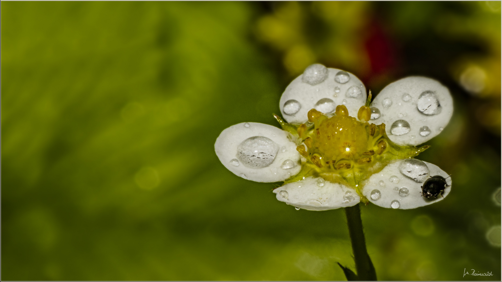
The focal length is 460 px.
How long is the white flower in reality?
15 millimetres.

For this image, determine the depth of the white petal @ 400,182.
28 millimetres.

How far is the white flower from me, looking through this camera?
30 millimetres.

